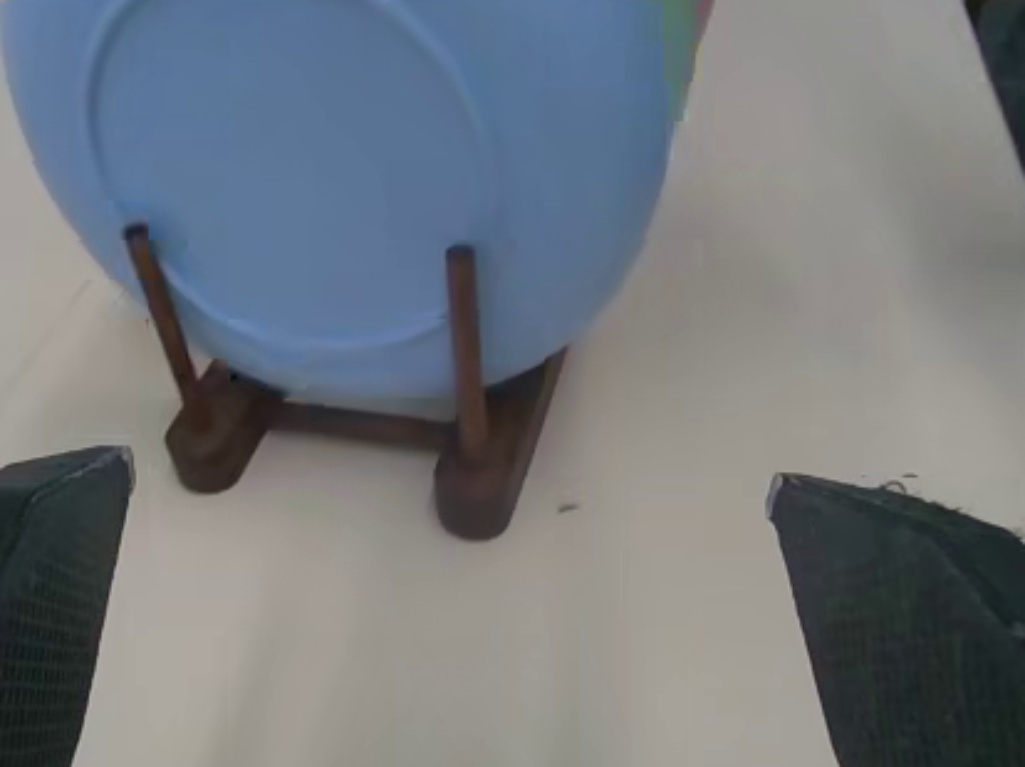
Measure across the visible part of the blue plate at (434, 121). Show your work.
Actual size ~ 16.0 cm
Opposite edges: (23, 121), (672, 121)
Size in pixels = 672 - 23 = 649 px
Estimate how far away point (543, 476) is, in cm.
30.0
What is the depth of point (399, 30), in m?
0.199
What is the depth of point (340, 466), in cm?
31.7
